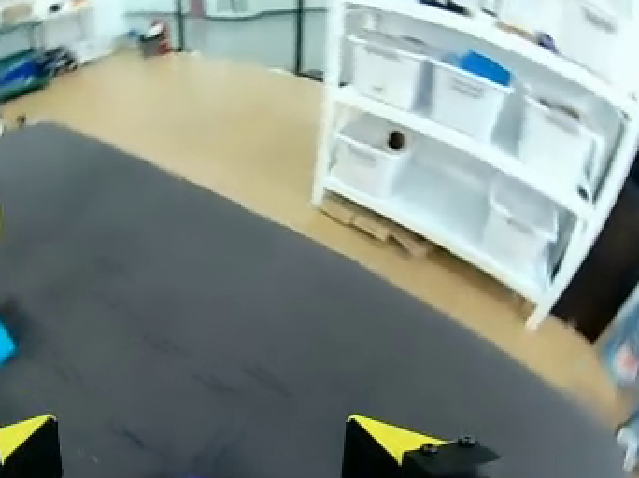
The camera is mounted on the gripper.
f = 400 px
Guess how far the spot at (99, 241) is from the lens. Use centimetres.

It's 42 cm away.

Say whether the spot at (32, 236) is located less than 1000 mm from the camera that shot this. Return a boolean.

true

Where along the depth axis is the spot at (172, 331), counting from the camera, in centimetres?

34 cm or so.

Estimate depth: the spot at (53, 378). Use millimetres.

The depth is 272 mm.

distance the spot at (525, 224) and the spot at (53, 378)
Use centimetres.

Approximately 150 cm.

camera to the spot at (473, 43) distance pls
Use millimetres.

Maybe 1497 mm.

